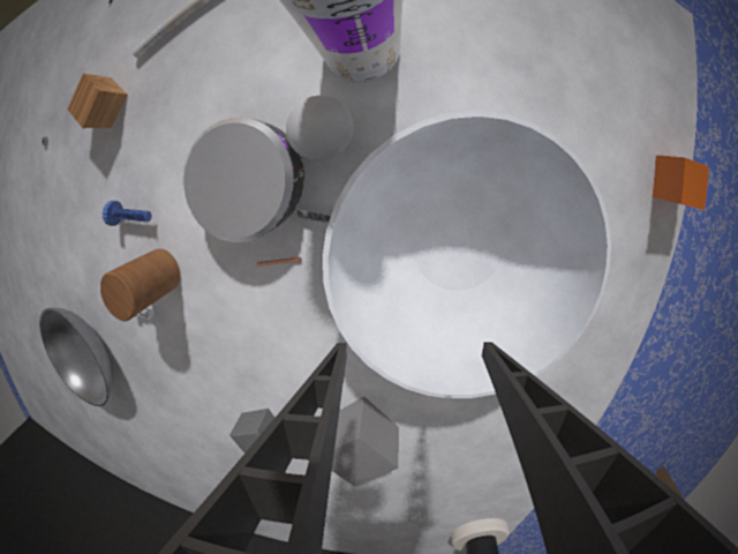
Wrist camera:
* **the bolt located at (313, 216) depth:** 222 mm
* **the can located at (242, 179) distance to camera:** 190 mm
* **farther target (the cylinder located at (138, 283), the block located at (250, 427)):** the block
* **farthest of the point at (283, 180) and the cube located at (364, 443):** the cube located at (364, 443)
* **range the cylinder located at (138, 283) to the point at (422, 224):** 216 mm
* **3D dist the can located at (242, 179) to the point at (180, 188):** 85 mm
* **the bowl located at (466, 252) depth:** 227 mm
